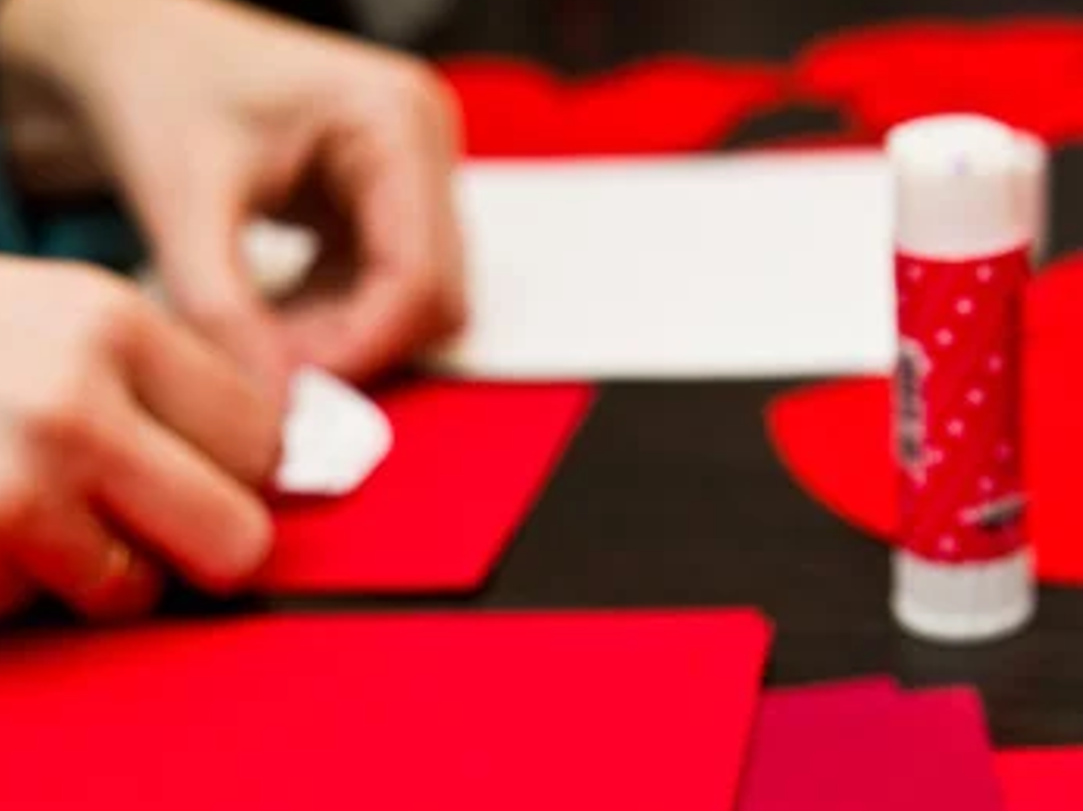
The depth at the white paper scrap seen at (x=330, y=436) is seventy centimetres.
The depth at the glue stick seen at (x=965, y=374) is fifty-eight centimetres.
The depth at the white glue stick cap seen at (x=959, y=186) is fifty-six centimetres.
